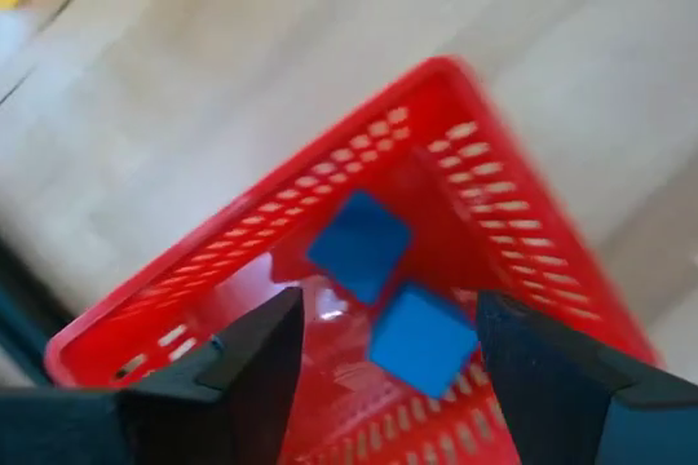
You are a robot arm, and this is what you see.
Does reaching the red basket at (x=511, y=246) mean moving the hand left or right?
Right.
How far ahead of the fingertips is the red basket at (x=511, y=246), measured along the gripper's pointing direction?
1.8 in.
